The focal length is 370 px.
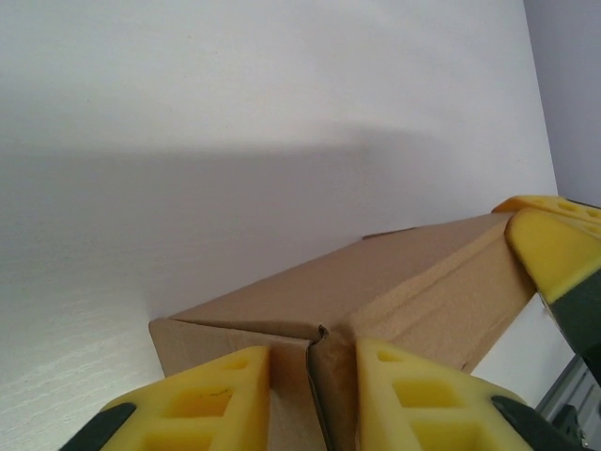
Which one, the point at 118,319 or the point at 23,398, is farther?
the point at 118,319

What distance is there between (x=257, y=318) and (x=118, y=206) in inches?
3.26

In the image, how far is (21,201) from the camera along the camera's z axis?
12.8 centimetres

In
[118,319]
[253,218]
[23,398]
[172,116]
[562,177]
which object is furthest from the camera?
[562,177]

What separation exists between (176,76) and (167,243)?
0.259 ft

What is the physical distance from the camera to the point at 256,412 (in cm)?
7.4

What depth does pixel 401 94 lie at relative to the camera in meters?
0.307

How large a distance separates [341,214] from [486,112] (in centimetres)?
30.8

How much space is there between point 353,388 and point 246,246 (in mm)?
114

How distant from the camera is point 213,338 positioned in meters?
0.112

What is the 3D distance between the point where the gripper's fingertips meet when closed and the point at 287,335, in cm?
0.8

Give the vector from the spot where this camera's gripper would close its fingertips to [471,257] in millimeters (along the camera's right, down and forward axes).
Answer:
(68, -22, 54)

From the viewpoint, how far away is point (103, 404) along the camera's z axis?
0.138 meters

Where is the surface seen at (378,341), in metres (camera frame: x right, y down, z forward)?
(0.019, 0.028, 0.088)

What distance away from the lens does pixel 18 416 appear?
12.2 centimetres

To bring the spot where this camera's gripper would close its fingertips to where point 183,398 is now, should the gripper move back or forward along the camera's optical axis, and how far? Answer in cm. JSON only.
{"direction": "back", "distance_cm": 2.2}

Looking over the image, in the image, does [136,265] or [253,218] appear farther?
[253,218]

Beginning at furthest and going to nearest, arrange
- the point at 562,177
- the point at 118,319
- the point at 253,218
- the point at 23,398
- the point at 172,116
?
1. the point at 562,177
2. the point at 253,218
3. the point at 172,116
4. the point at 118,319
5. the point at 23,398

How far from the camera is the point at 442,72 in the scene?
36.3 cm

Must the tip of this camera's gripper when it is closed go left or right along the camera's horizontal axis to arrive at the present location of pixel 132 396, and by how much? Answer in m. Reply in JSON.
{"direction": "left", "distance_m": 0.032}

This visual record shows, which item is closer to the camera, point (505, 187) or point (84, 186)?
point (84, 186)

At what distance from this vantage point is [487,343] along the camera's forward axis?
0.137 m

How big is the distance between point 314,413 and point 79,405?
0.329 feet

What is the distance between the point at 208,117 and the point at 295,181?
61mm

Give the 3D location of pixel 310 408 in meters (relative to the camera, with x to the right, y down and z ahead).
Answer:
(0.003, 0.041, 0.083)

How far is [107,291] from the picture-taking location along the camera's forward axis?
0.144 meters

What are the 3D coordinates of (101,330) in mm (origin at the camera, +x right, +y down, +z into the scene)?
(-75, 40, 141)
